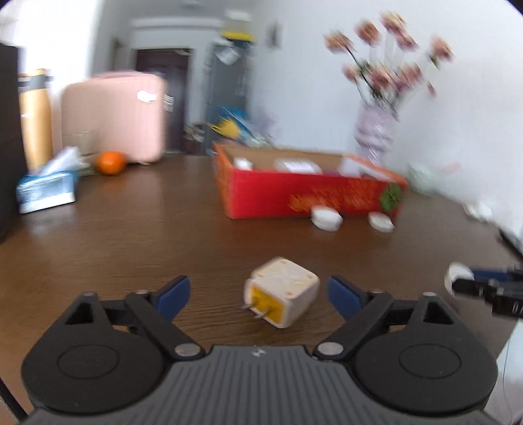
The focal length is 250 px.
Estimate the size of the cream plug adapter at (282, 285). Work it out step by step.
Real span ≈ 5.0 cm
Edge pixels: (264, 320), (295, 263)
Span in the image = √((295 − 264)² + (320 − 263)²) = 65 px
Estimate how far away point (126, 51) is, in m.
2.990
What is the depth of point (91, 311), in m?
0.073
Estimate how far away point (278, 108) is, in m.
2.047
